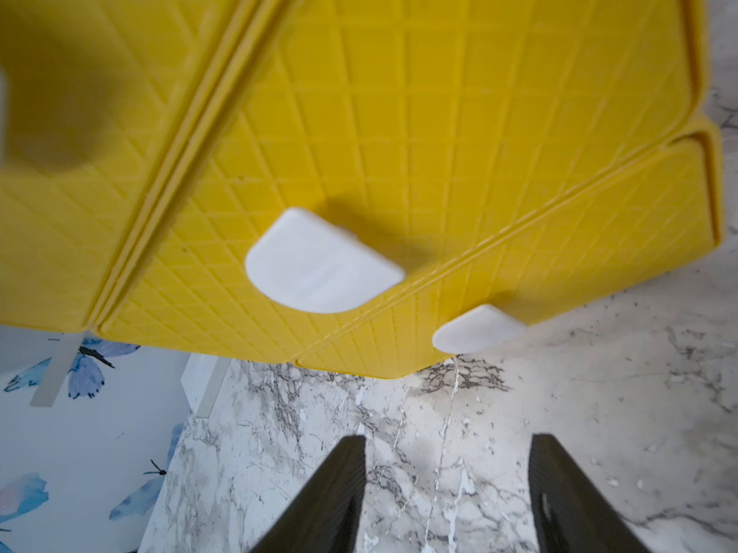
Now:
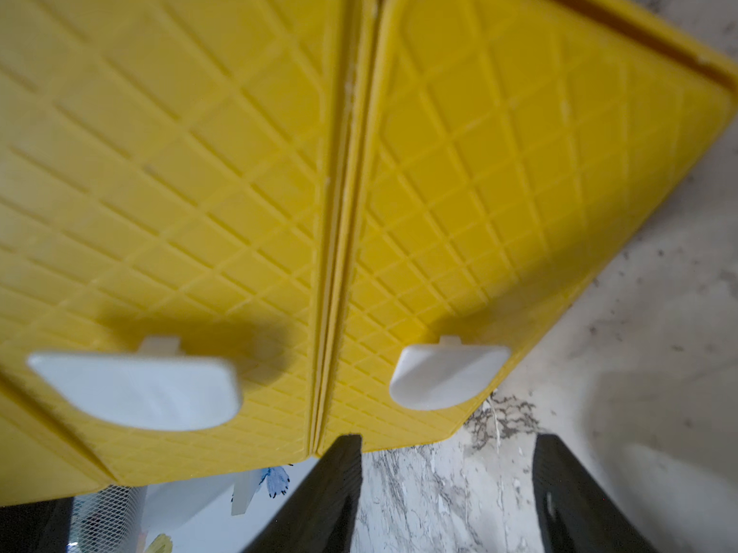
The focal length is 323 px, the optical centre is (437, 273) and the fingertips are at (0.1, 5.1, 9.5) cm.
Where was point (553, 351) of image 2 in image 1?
[533, 338]
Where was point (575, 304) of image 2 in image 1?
[563, 314]
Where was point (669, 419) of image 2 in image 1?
[609, 395]
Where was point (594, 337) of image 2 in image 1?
[572, 337]
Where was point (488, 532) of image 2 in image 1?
[421, 454]
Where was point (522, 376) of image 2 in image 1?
[499, 348]
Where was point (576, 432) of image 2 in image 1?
[538, 394]
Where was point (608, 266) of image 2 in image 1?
[598, 300]
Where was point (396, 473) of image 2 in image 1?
[292, 400]
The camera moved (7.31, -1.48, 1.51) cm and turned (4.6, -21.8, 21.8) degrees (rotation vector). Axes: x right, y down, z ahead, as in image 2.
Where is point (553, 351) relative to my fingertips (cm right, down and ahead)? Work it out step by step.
In image 1: (533, 338)
Lens distortion: small
With the camera's turn undone = (533, 338) rotated by (-4.6, 21.8, -21.8) degrees = (723, 306)
Shift in x = 723 - 553 = 170 px
Pixels from centre = 723 - 437 = 286 px
Depth = (focal length × move right - pixels from centre × move ahead) / shift = (323 × 7.31 - 286 × 1.51) / 170 = (2361.13 - 431.86) / 170 = 1929.27 / 170 = 11.3 cm
Right of the camera ≈ 4.1 cm
Down from the camera ≈ 2.6 cm
Offset = (right, down, depth) - fingertips = (4.1, 2.6, 11.3) - (0.1, 5.1, 9.5) = (4.0, -2.5, 1.8) cm
Would the fingertips close on that exact spot? no
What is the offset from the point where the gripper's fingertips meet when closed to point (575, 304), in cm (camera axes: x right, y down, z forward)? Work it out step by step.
In image 1: (563, 314)
Lens distortion: small
With the camera's turn undone = (563, 314) rotated by (-4.6, 21.8, -21.8) degrees = (753, 263)
Shift in x = 753 - 575 = 178 px
Pixels from centre = 753 - 437 = 316 px
Depth = (focal length × move right - pixels from centre × move ahead) / shift = (323 × 7.31 - 316 × 1.51) / 178 = (2361.13 - 477.16) / 178 = 1883.97 / 178 = 10.6 cm
Right of the camera = (x - centre x) × depth / focal length = (575 - 437) × 10.6 / 323 = 4.5 cm
Down from the camera = (y - centre y) × depth / focal length = (304 - 273) × 10.6 / 323 = 1.0 cm
Offset = (right, down, depth) - fingertips = (4.5, 1.0, 10.6) - (0.1, 5.1, 9.5) = (4.4, -4.1, 1.1) cm
Would the fingertips close on that exact spot? no
